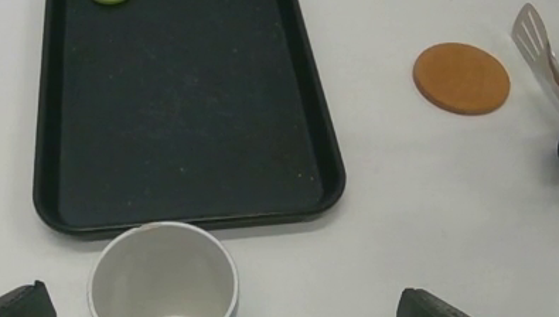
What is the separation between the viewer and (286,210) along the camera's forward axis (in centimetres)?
47.7

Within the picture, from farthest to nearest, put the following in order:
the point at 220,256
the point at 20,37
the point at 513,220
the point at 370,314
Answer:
the point at 20,37 → the point at 513,220 → the point at 370,314 → the point at 220,256

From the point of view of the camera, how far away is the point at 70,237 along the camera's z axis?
1.498 feet

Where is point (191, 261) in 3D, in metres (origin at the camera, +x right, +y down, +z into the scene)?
(-0.053, 0.062, 0.364)

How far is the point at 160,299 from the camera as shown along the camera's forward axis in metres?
0.392

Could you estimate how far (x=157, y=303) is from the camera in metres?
0.393

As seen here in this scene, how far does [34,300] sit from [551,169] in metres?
0.501

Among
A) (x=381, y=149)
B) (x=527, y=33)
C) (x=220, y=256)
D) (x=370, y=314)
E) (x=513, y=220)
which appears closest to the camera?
(x=220, y=256)

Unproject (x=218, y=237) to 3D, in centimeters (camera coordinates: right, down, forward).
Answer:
(-4.7, 6.1, 46.8)

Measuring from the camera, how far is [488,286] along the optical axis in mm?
462

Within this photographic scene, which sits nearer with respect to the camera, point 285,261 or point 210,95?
point 285,261

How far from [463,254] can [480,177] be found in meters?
0.080

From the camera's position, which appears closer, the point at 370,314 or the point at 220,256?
the point at 220,256

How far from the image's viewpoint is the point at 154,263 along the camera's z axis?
365 millimetres

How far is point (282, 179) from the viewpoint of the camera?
1.665ft

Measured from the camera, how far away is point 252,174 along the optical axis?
1.665ft

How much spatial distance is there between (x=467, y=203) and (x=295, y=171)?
143 mm

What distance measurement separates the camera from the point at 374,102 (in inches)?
22.48

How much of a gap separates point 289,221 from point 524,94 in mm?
271

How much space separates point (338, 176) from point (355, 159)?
0.043 m

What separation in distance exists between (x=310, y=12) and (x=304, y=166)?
7.78 inches

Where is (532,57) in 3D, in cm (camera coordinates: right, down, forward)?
(24.7, -9.7, 62.8)
